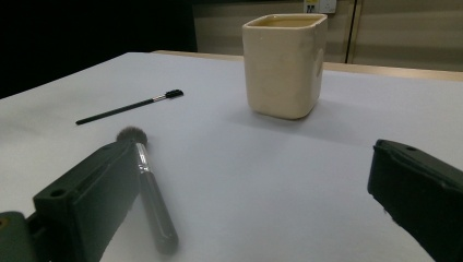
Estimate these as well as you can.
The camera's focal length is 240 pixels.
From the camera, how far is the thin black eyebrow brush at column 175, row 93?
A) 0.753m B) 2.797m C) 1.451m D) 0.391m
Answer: D)
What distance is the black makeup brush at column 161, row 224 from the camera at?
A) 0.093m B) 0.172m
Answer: B)
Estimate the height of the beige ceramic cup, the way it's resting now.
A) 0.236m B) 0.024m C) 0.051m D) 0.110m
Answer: D)
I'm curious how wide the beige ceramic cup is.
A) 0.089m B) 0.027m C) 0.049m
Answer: A)
